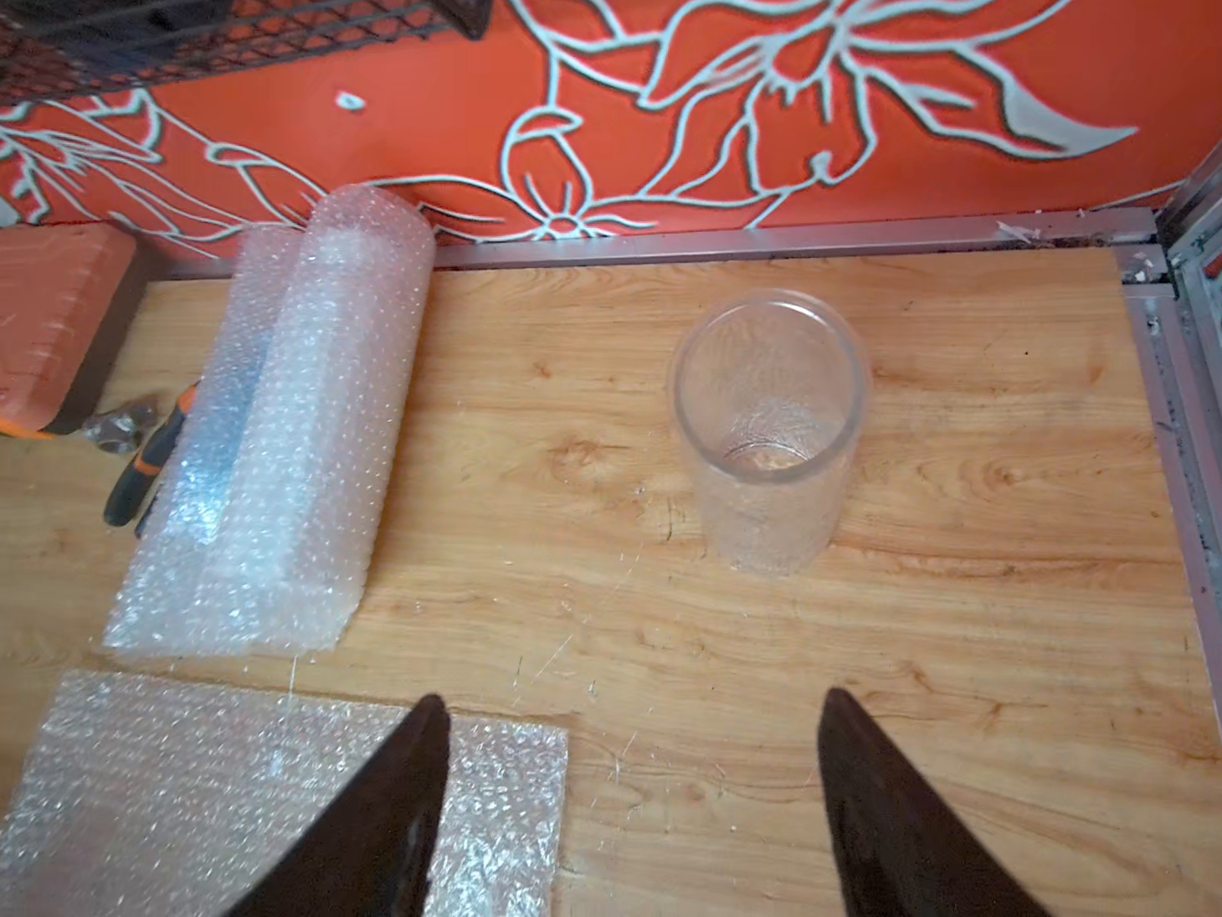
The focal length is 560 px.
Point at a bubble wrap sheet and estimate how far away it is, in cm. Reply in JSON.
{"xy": [249, 569], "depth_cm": 33.8}
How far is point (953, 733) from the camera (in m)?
0.30
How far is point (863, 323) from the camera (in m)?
0.40
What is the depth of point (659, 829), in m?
0.32
